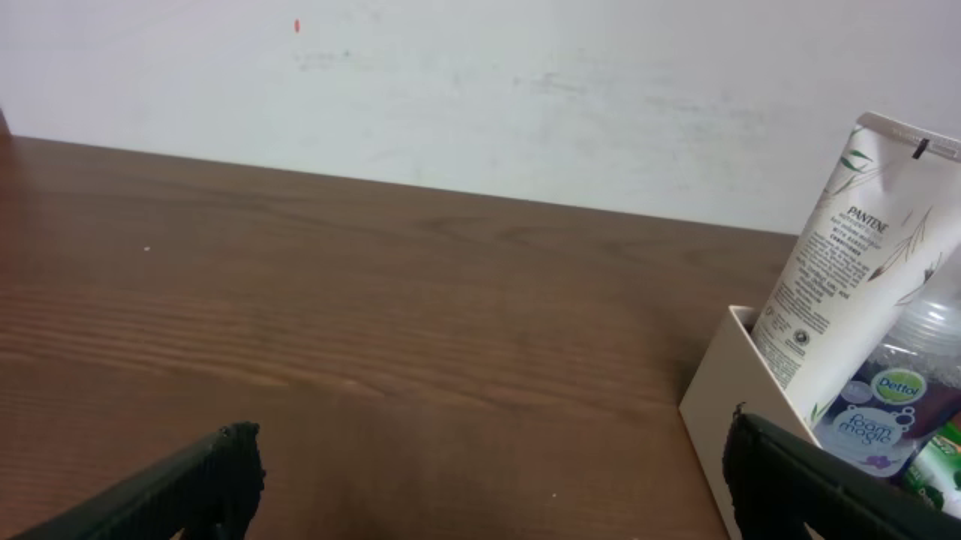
[INFO] lateral correction for the tube at [879, 239] (cm): right by 17.9
